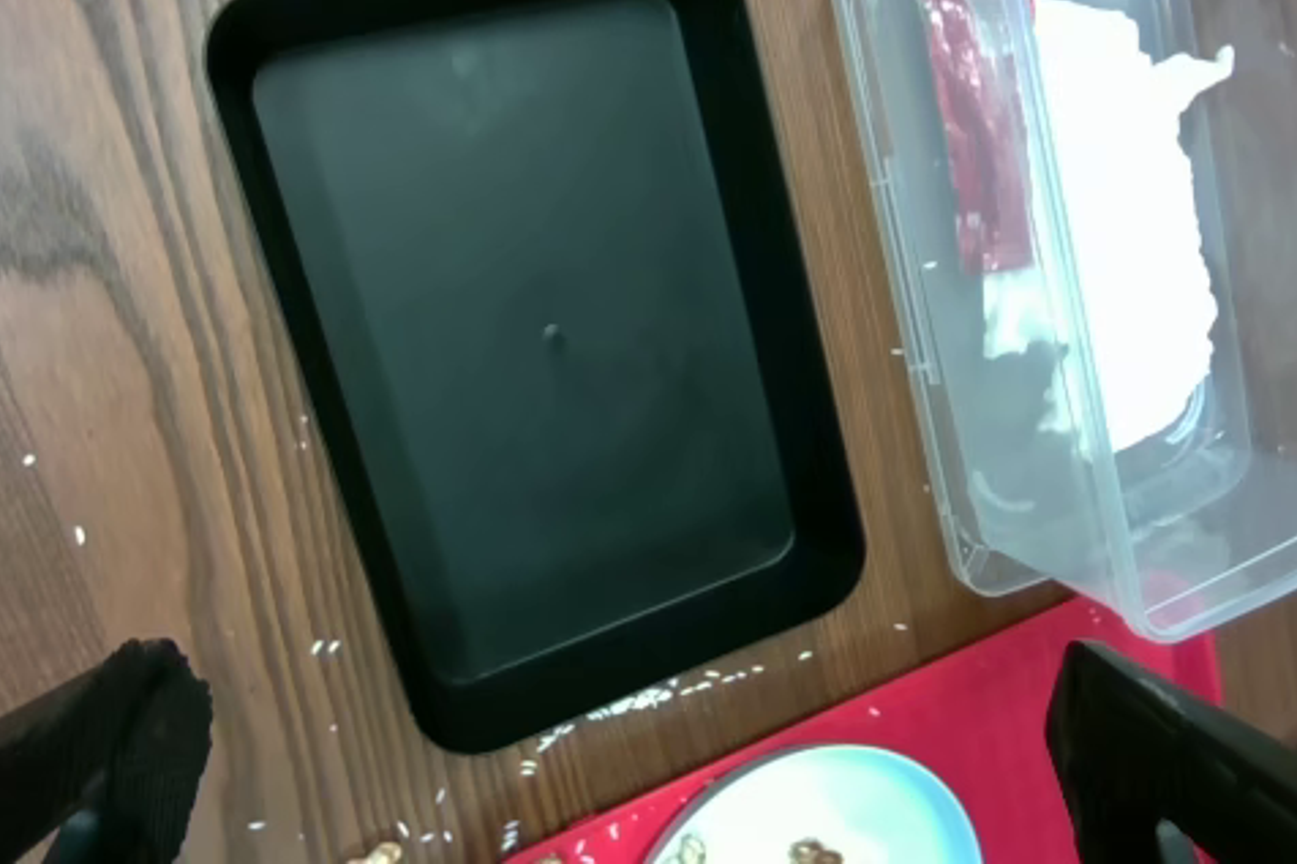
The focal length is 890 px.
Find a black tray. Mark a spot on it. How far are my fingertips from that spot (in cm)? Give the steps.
Where the fingertips would meet: pixel (619, 688), depth ≈ 9.5 cm
Black tray: pixel (497, 115), depth ≈ 33.9 cm
Forward = object depth − fingertip depth = 33.9 − 9.5 = 24.4 cm
Right of the fingertips ≈ -4.9 cm
Down from the fingertips ≈ -13.3 cm
Straight-line distance = √(forward² + right² + down²) = √(24.4² + (-4.9)² + (-13.3)²) = 28.2 cm
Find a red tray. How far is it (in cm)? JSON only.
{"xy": [957, 715], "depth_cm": 42.6}
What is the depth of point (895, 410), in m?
0.41
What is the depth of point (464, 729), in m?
0.34
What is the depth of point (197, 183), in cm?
31.0
